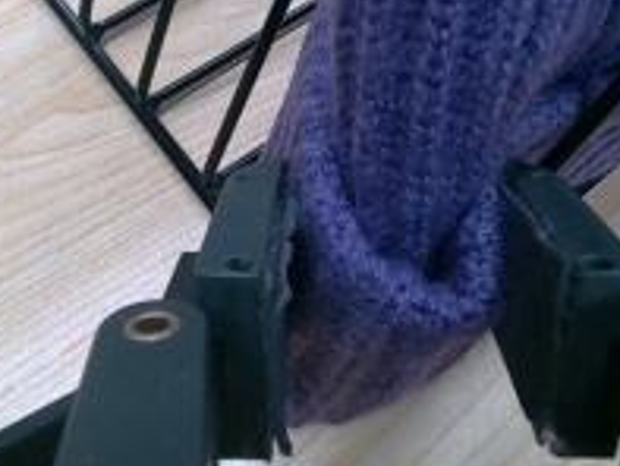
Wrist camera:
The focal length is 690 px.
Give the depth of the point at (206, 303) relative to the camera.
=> It's roughly 2.9 inches from the lens.
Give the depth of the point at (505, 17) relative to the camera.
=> It's roughly 2.7 inches from the lens.
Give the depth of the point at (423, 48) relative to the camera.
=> It's roughly 2.7 inches from the lens.
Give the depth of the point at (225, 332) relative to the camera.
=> It's roughly 2.9 inches from the lens.
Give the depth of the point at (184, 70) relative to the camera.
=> It's roughly 7.9 inches from the lens.
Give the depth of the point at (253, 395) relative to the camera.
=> It's roughly 2.9 inches from the lens.
